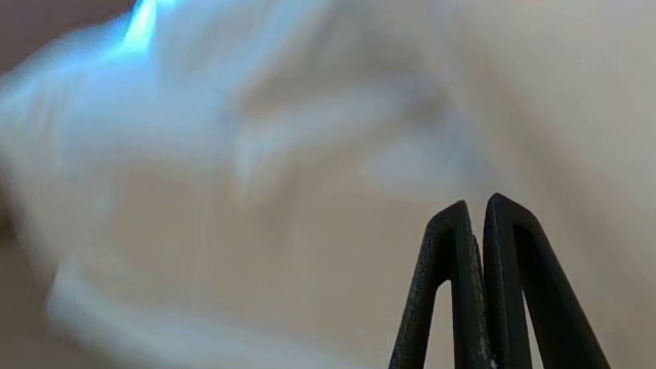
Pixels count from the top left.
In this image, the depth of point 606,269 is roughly 0.33 m.
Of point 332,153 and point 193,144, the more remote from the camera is point 193,144.
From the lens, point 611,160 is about 0.31 m away.
